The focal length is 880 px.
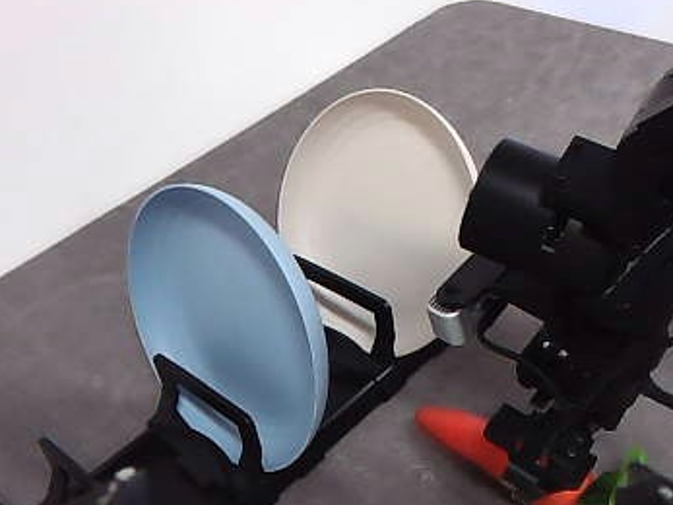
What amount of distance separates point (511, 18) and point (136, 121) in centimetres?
49.4

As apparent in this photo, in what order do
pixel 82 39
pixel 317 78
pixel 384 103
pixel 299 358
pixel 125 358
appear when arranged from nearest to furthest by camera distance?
pixel 299 358 → pixel 384 103 → pixel 125 358 → pixel 82 39 → pixel 317 78

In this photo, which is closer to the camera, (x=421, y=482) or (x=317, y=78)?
(x=421, y=482)

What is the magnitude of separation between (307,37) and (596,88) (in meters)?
0.33

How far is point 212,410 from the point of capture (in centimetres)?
61.4

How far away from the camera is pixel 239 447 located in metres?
0.60

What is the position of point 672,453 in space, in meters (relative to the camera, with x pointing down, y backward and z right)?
(0.134, -0.572, 0.224)

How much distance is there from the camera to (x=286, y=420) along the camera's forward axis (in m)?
0.57

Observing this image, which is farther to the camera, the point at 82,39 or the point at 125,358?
the point at 82,39

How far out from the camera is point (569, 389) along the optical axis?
0.45 meters

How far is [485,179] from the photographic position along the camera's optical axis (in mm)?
423

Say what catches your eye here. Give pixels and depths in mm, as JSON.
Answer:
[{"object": "beige plate", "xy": [369, 208], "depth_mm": 693}, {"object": "rack", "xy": [216, 494], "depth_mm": 602}]

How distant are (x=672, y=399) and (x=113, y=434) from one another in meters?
0.41

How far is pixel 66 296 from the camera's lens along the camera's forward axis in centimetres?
82.9

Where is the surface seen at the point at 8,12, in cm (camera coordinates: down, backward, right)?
(-20.5, -79.7, -28.1)

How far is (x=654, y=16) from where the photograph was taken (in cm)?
163.2

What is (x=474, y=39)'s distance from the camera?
109.7 centimetres

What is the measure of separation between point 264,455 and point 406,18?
2.390 feet
